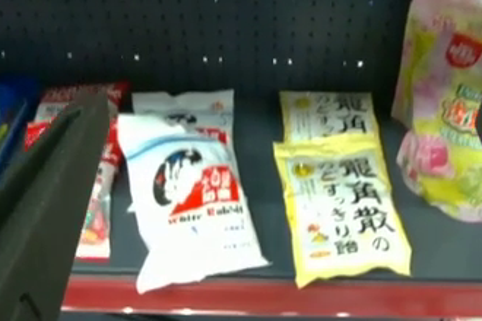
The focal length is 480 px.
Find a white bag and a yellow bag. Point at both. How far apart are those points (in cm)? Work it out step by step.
White bag: pixel (181, 196), depth ~ 50.0 cm
Yellow bag: pixel (335, 203), depth ~ 51.8 cm
Offset in the image plane ~ 16.1 cm
Depth offset = 51.8 - 50.0 = 1.8 cm
Straight-line distance = sqrt(offset in the image plane**2 + depth offset**2) = sqrt(16.1**2 + 1.8**2) = 16.2 cm
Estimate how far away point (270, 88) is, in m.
0.65
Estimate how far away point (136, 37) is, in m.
0.60
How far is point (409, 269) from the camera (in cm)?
49.3
